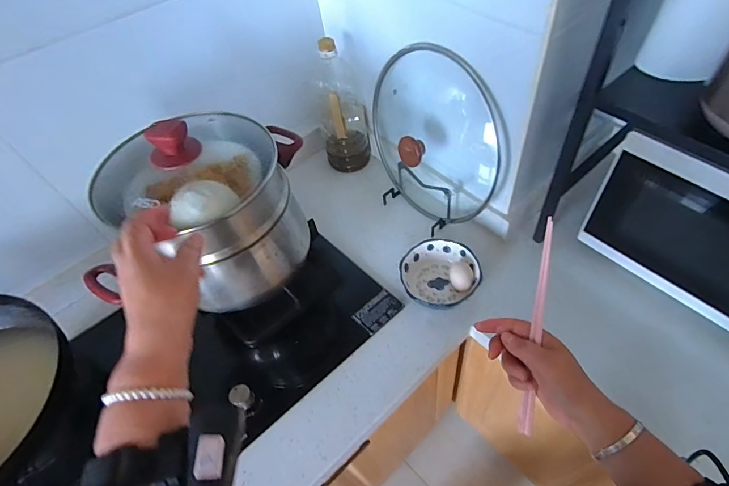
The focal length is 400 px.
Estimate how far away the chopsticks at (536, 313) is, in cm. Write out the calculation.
Opposite edges: (550, 217), (524, 434)
Actual size: about 22.5 cm
Size in pixels = sqrt((550 - 524)^2 + (434 - 217)^2) = 219 px
Depth = focal length * actual size / size in pixels = 400 * 22.5 / 219 = 41.1 cm
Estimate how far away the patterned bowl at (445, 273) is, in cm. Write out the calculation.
Opposite edges: (399, 273), (481, 273)
Actual size: about 15.7 cm
Size in pixels = 481 - 399 = 82 px
Depth = focal length * actual size / size in pixels = 400 * 15.7 / 82 = 76.6 cm
